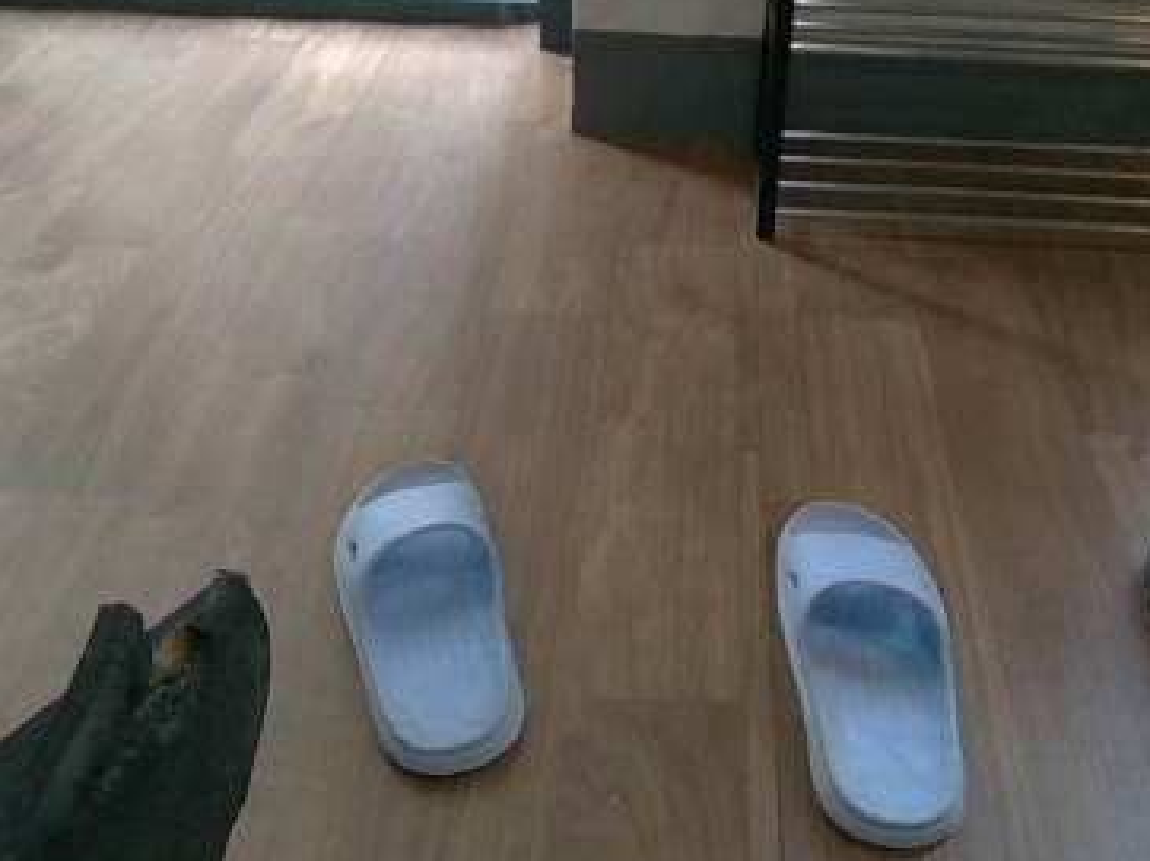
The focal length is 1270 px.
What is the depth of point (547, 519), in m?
0.838
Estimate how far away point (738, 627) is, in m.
0.767
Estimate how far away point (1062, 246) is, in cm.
118.3
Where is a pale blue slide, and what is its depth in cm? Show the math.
Location: (414, 554)
Edge pixels: (354, 640), (504, 599)
Size in the image = √((504 - 354)² + (640 - 599)²) = 156 px
Actual size ≈ 8.8 cm
Distance = focal length × actual size / size in the image = 1270 × 8.8 / 156 = 71.6 cm
